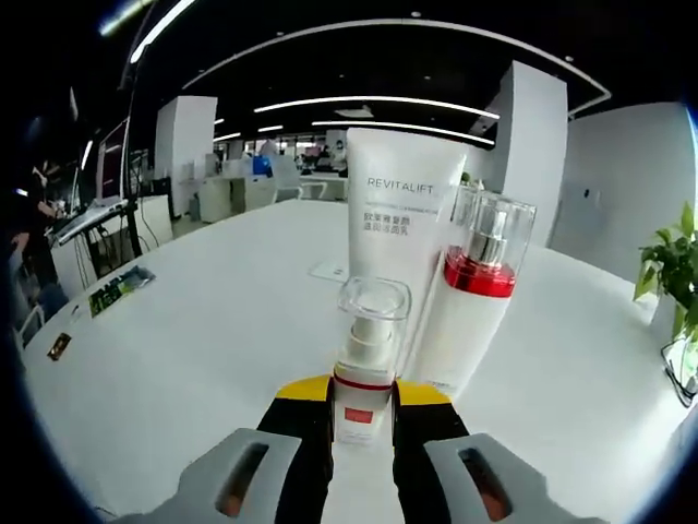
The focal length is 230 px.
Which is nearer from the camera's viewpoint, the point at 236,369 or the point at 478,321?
the point at 478,321

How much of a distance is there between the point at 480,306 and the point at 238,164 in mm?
3315

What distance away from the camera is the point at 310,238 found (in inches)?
19.61

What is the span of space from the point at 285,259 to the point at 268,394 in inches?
10.70

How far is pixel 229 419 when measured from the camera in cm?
13.0

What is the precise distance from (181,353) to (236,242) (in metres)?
0.324

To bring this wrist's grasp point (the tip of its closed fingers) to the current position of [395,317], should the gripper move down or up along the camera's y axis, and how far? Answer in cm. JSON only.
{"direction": "up", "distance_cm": 3.8}

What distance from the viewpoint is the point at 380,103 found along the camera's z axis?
4.417 metres

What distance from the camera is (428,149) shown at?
9.6 cm

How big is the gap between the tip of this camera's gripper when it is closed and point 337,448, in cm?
7.5

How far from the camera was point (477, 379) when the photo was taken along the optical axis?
0.191m

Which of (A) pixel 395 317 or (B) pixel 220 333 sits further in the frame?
(B) pixel 220 333

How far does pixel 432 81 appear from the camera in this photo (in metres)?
2.804

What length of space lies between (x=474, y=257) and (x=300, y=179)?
2266 mm

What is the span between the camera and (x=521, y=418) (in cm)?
14.2

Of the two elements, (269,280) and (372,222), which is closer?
(372,222)

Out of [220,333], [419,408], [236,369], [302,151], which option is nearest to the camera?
[419,408]

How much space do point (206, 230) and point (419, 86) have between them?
14.650ft

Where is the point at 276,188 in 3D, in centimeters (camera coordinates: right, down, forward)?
(-75.6, -74.0, 180.1)

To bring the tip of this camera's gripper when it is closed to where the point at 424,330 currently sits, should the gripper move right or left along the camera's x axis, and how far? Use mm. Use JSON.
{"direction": "right", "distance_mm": 23}

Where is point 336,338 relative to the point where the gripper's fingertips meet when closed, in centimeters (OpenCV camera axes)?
(-4.0, 1.3, 10.6)

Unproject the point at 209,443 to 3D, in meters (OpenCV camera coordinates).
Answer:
(-0.114, 0.126, 0.106)

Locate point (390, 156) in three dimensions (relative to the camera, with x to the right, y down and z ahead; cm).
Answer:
(1.3, -5.5, 9.8)

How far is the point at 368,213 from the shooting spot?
0.108 m

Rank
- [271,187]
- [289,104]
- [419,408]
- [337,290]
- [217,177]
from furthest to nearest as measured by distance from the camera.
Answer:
1. [289,104]
2. [217,177]
3. [271,187]
4. [337,290]
5. [419,408]

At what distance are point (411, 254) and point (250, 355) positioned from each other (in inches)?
7.14

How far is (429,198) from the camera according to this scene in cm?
10.3
